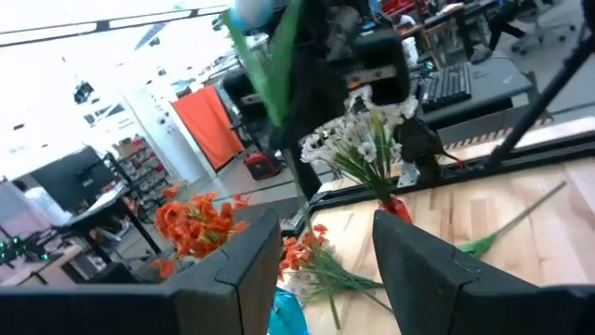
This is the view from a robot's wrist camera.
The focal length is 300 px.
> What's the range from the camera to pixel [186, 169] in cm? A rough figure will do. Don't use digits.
five hundred ninety-four centimetres
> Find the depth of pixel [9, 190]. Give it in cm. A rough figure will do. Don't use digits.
two hundred ninety-nine centimetres
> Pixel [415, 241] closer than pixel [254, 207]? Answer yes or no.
yes
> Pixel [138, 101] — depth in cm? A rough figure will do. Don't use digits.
five hundred thirty-two centimetres
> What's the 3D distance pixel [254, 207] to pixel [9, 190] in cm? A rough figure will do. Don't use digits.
two hundred forty-six centimetres
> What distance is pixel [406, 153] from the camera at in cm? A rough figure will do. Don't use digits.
seventy-four centimetres
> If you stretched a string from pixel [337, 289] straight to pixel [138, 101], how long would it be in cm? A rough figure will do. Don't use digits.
five hundred seventy-six centimetres
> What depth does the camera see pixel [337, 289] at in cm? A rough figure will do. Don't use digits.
sixty centimetres
